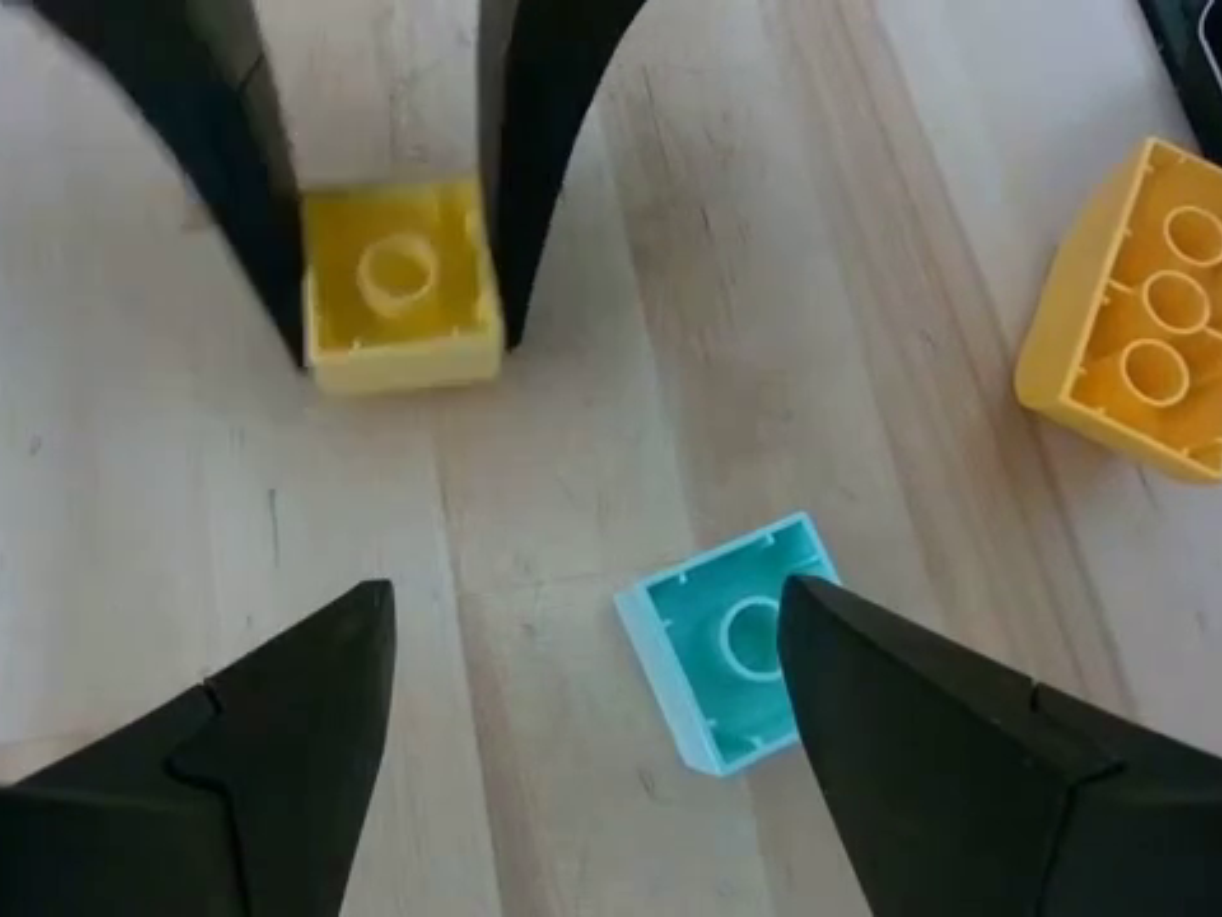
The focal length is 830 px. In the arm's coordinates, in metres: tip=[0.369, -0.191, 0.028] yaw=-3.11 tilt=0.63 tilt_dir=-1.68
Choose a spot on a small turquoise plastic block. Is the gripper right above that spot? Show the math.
Small turquoise plastic block: at (701, 610)
Spot straight below the gripper: (552, 634)
Gap right in the picture: about 0.021 m
Gap up in the picture: about 0.002 m
Picture right, in the arm's axes = (cos(yaw), sin(yaw)) = (cos(-3.11), sin(-3.11)) = (-1.000, -0.032)
Picture up, in the arm's axes = (-sin(yaw), cos(yaw)) = (0.032, -1.000)
Move = gap right * picture right + gap up * picture up = 0.021 * (-1.000, -0.032) + 0.002 * (0.032, -1.000) = (-0.021, -0.003) m
Goal = tip + move = (0.369, -0.191) + (-0.021, -0.003) = (0.348, -0.194) m
Distance to move = sqrt((-0.021)^2 + (-0.003)^2) = 0.021 m
Lined up (within 0.02 m)? 0.021 >= 0.02, so no
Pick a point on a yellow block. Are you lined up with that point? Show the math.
Yellow block: at (1159, 291)
Spot straight below the gripper: (552, 634)
Gap right in the picture: about 0.116 m
Gap up in the picture: about 0.063 m
Picture right, in the arm's axes = (cos(yaw), sin(yaw)) = (cos(-3.11), sin(-3.11)) = (-1.000, -0.032)
Picture up, in the arm's axes = (-sin(yaw), cos(yaw)) = (0.032, -1.000)
Move = gap right * picture right + gap up * picture up = 0.116 * (-1.000, -0.032) + 0.063 * (0.032, -1.000) = (-0.114, -0.067) m
Goal = tip + move = (0.369, -0.191) + (-0.114, -0.067) = (0.255, -0.258) m
Distance to move = sqrt((-0.114)^2 + (-0.067)^2) = 0.132 m
Lined up (within 0.02 m)? 0.132 >= 0.02, so no
